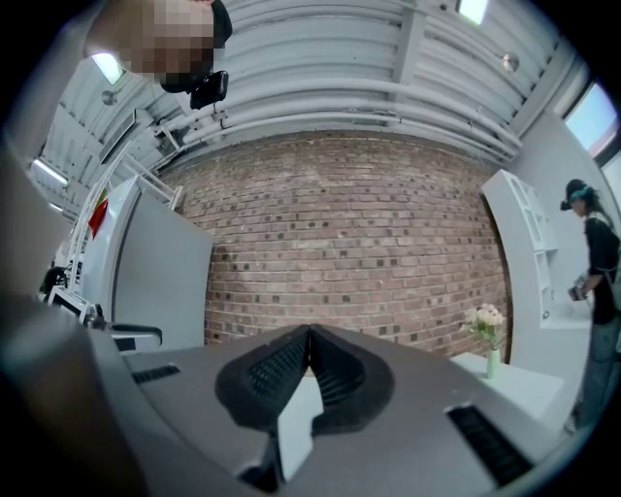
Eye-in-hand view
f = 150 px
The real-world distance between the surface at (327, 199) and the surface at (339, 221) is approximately 6.7 in.
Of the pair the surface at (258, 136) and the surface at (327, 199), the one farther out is the surface at (258, 136).
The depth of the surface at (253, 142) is 45.4 in.
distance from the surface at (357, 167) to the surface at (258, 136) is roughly 39.9 in
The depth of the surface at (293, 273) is 30.3 in.
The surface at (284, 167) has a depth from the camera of 39.5 in.
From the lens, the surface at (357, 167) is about 37.6 in away.
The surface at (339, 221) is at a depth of 33.0 in.
